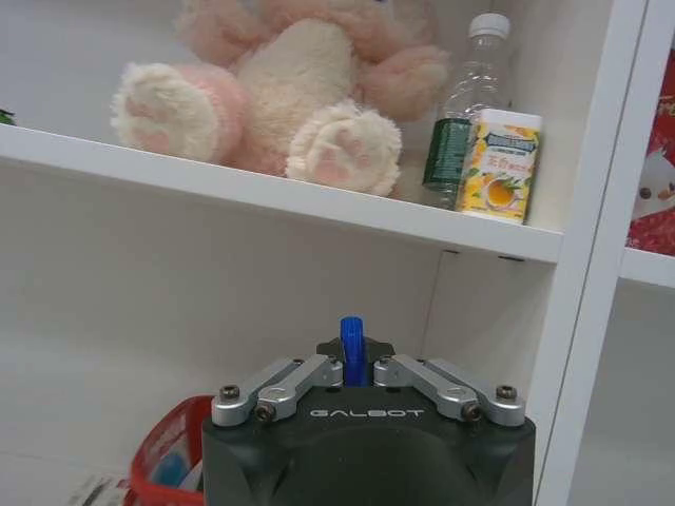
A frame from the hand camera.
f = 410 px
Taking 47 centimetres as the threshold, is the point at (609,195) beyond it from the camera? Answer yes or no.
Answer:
No
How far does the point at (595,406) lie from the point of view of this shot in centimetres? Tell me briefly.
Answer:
Roughly 49.7 centimetres.
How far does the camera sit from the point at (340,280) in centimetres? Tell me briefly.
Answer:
48.1 centimetres from the camera.
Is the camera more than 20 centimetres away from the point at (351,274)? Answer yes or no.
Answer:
Yes
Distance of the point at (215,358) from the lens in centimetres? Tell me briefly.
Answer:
About 48.2 centimetres.
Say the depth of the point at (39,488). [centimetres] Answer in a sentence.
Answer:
The camera is 43.4 centimetres from the point at (39,488).
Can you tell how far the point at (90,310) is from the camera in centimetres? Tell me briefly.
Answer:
Close to 47.6 centimetres.
